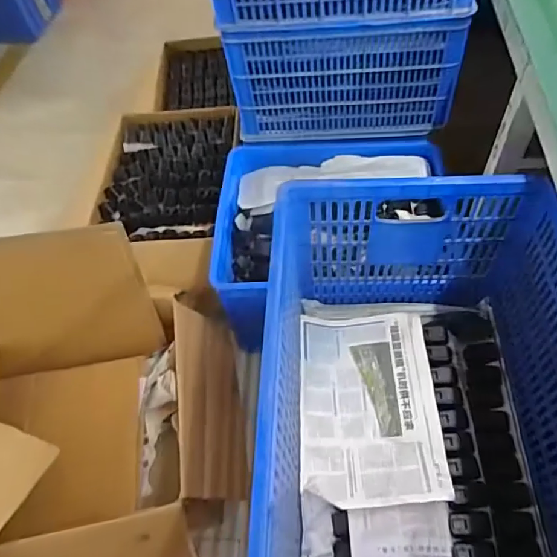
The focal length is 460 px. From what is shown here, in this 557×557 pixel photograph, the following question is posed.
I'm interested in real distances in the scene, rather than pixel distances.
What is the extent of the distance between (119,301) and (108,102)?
126.0 centimetres

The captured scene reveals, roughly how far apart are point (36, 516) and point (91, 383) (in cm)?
29.7

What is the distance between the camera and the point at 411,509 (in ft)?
2.522

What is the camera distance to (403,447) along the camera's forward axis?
0.829m

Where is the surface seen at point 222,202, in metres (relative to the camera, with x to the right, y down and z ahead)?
(-0.137, -0.194, 1.196)

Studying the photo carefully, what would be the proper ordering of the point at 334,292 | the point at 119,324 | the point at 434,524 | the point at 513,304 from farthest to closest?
the point at 119,324, the point at 334,292, the point at 513,304, the point at 434,524

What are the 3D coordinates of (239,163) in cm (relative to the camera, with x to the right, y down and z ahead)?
(-10.0, -31.8, 128.5)

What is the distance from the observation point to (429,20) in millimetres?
1006

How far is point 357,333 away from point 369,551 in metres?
0.407

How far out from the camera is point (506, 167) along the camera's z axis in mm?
904

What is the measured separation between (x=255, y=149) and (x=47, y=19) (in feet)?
5.671

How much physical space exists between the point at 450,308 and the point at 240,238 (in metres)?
0.566

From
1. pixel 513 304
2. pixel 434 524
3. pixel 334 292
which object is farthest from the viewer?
pixel 334 292

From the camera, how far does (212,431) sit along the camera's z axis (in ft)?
3.044

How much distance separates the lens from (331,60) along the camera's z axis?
1123 millimetres

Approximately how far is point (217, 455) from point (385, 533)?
348 mm

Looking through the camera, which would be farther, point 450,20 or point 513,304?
point 450,20

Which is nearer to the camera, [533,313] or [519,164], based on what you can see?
[533,313]

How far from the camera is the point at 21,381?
42.33 inches

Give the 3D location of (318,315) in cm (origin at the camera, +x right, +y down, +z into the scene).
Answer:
(9.5, 8.4, 100.7)

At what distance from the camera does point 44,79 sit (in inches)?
85.29

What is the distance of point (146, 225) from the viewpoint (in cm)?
134.0

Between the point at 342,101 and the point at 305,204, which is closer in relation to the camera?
the point at 305,204
